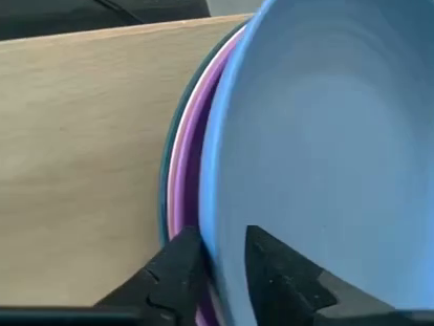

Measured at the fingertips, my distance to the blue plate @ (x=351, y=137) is 111 millimeters.
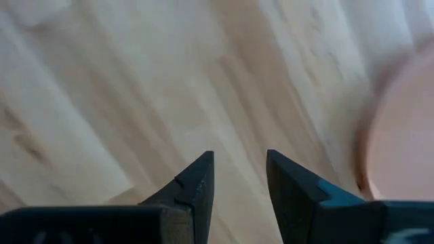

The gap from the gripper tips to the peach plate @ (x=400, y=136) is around 179 millimeters.
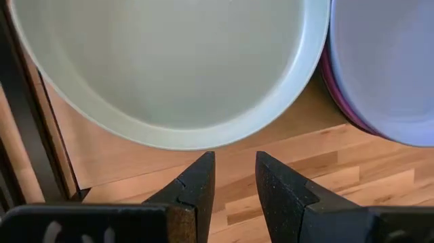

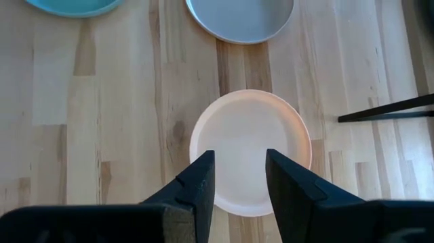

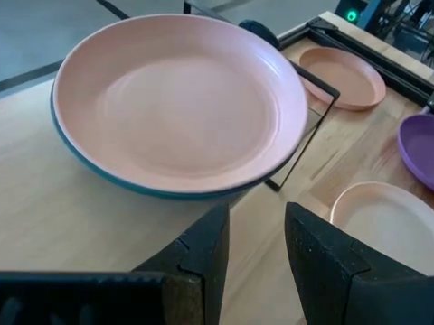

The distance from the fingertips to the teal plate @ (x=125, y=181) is 104 millimeters.
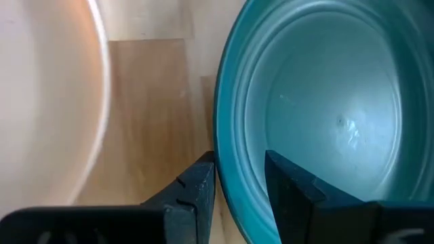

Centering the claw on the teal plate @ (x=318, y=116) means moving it 49 millimeters right and 12 millimeters up.
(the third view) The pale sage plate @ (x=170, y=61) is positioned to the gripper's left.
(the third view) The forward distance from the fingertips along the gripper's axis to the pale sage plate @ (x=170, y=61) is 71 millimeters.
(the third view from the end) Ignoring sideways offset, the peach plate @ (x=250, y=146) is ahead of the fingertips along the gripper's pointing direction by 214 millimeters.
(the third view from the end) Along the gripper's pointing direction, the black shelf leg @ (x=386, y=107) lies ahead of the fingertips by 172 millimeters.
